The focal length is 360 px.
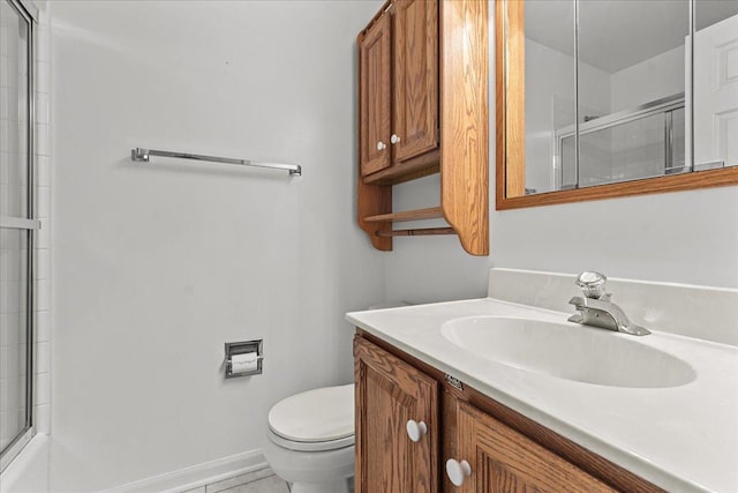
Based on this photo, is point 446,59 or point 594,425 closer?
point 594,425

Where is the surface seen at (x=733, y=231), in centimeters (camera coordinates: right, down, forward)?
(69, -3, 68)

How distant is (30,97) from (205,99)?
563 millimetres

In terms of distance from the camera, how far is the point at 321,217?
1.73 meters

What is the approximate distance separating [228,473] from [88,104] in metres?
1.56

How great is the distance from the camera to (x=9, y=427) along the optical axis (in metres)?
1.13

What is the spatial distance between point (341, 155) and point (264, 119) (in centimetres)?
40

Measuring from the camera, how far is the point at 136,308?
139 centimetres

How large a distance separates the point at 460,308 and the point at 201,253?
1089 millimetres

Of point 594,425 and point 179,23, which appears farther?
point 179,23

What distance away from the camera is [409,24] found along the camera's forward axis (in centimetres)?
133

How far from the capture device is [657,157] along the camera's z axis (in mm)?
811

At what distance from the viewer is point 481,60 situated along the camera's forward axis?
3.95 feet

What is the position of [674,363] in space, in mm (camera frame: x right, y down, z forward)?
(521, 199, 608)

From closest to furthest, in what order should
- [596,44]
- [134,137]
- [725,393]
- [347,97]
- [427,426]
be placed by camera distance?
[725,393]
[427,426]
[596,44]
[134,137]
[347,97]

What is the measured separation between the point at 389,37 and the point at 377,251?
98 cm

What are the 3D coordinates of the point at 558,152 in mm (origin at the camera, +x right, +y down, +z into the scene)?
(554, -273, 1039)

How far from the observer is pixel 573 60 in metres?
1.02

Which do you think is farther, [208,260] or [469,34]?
[208,260]

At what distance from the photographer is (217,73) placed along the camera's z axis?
1523 millimetres

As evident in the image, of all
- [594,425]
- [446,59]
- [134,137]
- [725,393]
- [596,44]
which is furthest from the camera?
[134,137]

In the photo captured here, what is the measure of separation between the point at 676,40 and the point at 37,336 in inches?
80.8

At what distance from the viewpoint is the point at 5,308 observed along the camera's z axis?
3.72 ft
